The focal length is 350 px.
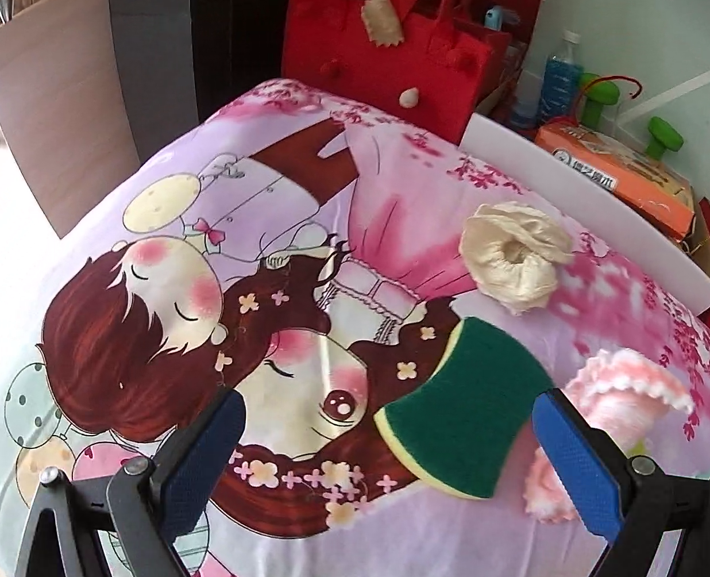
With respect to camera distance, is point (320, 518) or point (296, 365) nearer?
point (320, 518)

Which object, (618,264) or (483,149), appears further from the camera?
(483,149)

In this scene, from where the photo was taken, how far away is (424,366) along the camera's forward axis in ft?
0.700

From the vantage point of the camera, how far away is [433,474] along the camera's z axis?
0.152 metres

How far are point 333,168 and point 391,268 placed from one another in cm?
10.8

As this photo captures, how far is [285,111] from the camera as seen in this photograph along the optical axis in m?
0.323

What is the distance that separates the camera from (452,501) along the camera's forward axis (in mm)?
168

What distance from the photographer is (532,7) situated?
0.351 meters

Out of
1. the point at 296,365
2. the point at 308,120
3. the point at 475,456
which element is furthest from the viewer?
the point at 308,120

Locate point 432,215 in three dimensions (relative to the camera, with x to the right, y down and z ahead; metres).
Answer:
(0.064, -0.062, 0.287)

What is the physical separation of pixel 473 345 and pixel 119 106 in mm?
833

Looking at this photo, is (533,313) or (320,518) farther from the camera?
(533,313)

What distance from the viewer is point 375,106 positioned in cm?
41.4

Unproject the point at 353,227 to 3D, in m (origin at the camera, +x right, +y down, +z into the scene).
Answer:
(-0.001, -0.046, 0.265)

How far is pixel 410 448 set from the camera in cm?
15.8

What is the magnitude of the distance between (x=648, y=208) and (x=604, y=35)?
0.345 metres

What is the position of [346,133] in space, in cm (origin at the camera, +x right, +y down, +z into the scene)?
(-1.1, -15.4, 32.9)

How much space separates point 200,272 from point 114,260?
7.2cm

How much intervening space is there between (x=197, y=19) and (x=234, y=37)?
0.072 metres

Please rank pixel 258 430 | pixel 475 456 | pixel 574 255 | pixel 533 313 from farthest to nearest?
1. pixel 574 255
2. pixel 533 313
3. pixel 258 430
4. pixel 475 456

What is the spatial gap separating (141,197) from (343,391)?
0.711 feet

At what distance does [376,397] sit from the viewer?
0.199m

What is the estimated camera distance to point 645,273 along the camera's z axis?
0.318m
